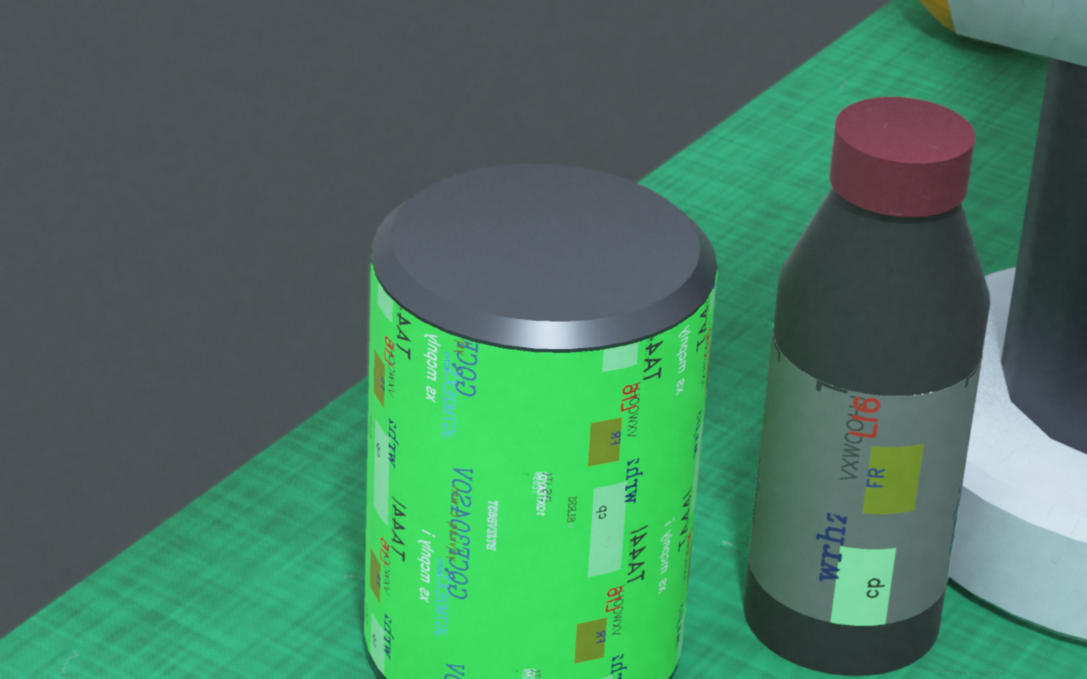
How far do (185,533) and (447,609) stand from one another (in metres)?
0.102

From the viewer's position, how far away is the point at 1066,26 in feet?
2.064

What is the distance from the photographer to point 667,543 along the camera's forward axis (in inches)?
24.67

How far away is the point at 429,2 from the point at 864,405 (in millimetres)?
2224

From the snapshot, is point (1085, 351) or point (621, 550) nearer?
point (621, 550)

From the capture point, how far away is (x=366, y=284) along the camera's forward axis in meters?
2.365

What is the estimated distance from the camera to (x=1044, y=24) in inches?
24.90

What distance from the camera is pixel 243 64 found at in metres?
2.685

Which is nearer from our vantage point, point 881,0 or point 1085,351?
point 1085,351

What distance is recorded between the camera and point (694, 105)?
8.724 ft

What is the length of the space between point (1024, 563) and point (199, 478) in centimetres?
149.7

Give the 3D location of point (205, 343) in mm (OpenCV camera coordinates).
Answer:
(-269, 3, 2278)

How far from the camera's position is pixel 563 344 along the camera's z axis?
58.2 cm

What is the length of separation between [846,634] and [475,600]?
94mm

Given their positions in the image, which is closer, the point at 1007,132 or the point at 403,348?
the point at 403,348

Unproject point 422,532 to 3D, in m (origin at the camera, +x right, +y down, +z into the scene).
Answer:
(-0.026, 0.042, 0.617)

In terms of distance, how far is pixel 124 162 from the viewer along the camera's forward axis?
2518mm
